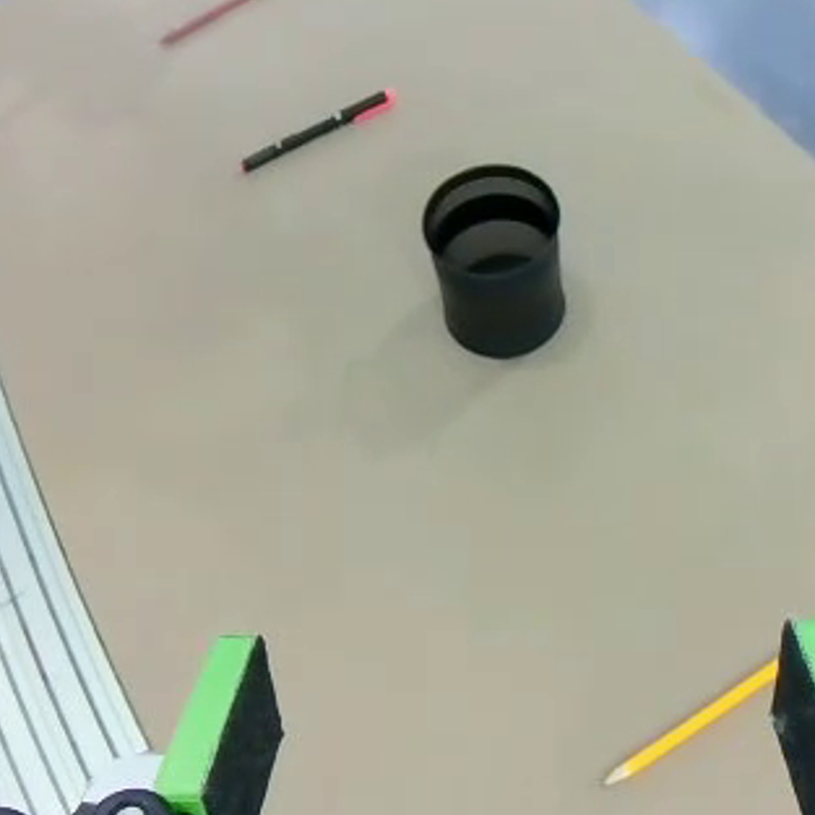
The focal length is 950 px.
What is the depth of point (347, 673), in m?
0.534
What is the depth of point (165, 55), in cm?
79.2
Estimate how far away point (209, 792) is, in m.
0.106
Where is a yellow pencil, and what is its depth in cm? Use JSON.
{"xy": [657, 748], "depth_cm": 49.5}
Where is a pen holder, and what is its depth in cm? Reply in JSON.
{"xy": [490, 217], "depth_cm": 58.9}
